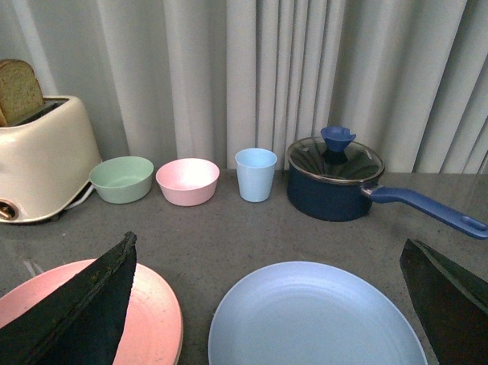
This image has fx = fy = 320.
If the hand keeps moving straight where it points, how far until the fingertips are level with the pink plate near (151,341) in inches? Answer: 5.4
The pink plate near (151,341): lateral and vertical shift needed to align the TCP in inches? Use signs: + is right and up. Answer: [-4.2, -10.4]
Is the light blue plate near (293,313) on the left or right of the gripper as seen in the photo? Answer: right
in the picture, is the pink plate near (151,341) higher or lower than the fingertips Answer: lower
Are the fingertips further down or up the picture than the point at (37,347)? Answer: up
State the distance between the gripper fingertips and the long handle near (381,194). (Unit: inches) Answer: 17.7
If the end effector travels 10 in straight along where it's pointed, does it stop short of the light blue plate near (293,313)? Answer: no
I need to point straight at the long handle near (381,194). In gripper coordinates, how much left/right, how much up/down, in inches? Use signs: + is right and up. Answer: [8.3, -8.0]
